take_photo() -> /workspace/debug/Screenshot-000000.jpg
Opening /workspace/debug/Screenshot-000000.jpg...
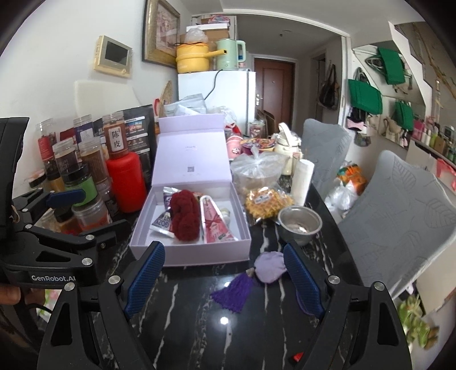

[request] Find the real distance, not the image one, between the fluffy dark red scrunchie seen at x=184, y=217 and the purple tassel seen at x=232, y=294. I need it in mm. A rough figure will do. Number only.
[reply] 169
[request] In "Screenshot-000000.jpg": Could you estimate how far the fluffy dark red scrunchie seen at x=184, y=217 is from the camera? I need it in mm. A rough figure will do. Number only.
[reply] 334
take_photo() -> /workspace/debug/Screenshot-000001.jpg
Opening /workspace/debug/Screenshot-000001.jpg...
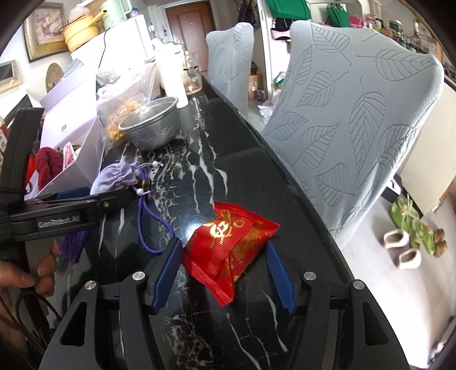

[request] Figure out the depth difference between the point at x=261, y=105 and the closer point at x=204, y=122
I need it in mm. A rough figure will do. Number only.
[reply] 1507
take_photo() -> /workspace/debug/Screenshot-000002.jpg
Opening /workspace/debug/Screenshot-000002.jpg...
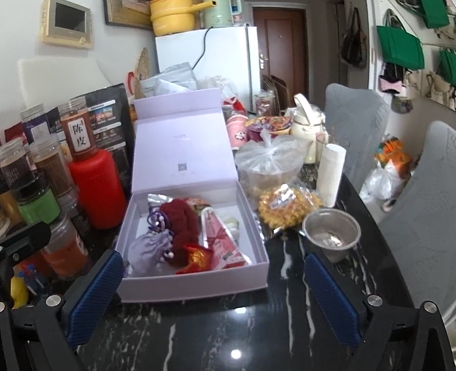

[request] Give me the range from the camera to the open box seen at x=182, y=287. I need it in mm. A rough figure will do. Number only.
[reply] 281
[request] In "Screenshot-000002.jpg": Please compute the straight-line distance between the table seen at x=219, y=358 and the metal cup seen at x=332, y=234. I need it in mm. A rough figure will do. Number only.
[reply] 270
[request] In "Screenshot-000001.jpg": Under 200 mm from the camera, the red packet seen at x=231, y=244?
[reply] yes
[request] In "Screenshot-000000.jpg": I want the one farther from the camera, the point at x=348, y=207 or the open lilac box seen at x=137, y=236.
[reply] point at x=348, y=207
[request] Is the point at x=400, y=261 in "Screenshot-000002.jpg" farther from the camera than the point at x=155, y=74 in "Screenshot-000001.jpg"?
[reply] yes
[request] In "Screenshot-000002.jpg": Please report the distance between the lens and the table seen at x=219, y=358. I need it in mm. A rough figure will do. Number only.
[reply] 219
